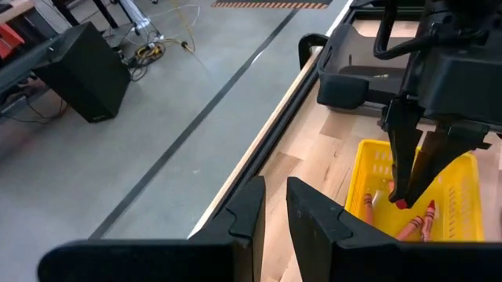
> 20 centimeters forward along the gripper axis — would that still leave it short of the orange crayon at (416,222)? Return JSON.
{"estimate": false}
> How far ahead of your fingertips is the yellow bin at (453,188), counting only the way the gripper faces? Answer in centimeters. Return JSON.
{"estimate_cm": 14.6}
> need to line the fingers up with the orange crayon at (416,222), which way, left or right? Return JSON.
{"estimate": "right"}
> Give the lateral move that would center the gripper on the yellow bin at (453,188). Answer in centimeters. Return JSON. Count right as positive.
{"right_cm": 20.9}
